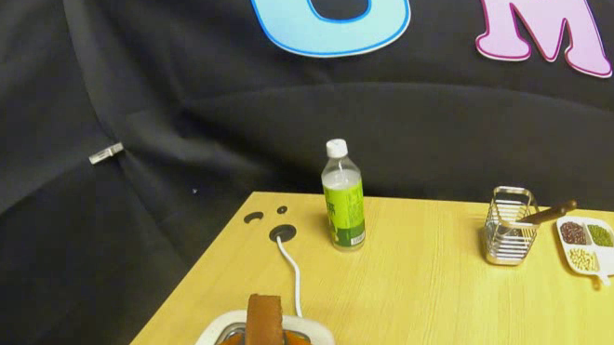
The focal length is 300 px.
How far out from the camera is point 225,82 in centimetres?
63.4

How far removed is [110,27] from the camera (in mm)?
574

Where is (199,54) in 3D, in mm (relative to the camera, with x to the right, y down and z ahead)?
(-225, -310, 603)

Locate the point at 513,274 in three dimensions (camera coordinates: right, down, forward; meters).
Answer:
(0.346, 0.169, 0.386)

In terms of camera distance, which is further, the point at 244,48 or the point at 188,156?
the point at 188,156

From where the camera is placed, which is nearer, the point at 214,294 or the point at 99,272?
the point at 214,294

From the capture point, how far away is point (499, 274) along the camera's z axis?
0.397 m

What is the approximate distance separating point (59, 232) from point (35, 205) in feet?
0.319

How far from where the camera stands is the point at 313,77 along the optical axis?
0.585 m

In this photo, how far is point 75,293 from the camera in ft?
1.769

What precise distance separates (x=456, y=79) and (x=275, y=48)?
35.0 centimetres

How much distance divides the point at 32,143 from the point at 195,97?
422mm

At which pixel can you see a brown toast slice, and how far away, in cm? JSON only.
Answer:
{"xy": [264, 339], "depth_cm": 10.4}

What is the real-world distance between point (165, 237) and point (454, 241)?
782 mm

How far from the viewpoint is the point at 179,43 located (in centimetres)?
59.3

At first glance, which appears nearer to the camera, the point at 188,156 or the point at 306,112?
the point at 306,112

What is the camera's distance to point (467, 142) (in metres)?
0.560

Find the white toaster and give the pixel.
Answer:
(221, 327)

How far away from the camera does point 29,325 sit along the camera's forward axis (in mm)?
392
